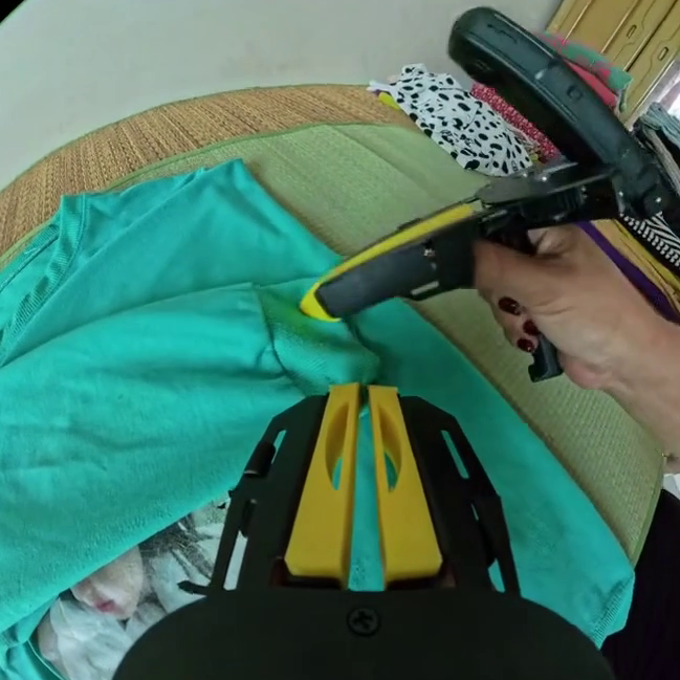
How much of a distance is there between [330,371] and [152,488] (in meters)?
0.123

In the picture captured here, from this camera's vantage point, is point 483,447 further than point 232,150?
No

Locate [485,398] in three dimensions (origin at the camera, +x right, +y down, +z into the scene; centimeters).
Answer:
(10.9, 4.1, 20.1)

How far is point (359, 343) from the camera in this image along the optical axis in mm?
196

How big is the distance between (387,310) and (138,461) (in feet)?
0.636

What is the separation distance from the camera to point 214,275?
0.746 ft

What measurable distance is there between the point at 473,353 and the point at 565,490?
5.58 inches

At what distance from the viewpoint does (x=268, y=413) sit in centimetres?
16.2

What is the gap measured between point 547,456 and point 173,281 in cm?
32.8

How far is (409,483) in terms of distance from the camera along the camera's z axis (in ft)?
0.245

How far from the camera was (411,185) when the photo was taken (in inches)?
14.65

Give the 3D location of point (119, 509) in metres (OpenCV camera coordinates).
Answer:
(-0.123, 0.084, 0.117)

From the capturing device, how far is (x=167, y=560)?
0.117 m

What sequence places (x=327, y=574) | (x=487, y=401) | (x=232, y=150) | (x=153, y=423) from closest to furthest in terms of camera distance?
(x=327, y=574) < (x=153, y=423) < (x=487, y=401) < (x=232, y=150)

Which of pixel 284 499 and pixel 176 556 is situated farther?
pixel 176 556

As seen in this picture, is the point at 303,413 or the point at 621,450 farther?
the point at 621,450

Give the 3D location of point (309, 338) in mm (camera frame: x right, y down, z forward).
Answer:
(-19, -1, 184)

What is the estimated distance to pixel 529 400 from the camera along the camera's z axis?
22.2 centimetres

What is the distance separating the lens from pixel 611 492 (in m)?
0.185

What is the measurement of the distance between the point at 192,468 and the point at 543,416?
274mm

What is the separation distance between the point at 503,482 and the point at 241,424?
0.181 metres

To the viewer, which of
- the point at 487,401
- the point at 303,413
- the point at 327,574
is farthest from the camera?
the point at 487,401

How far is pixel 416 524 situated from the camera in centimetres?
6.2
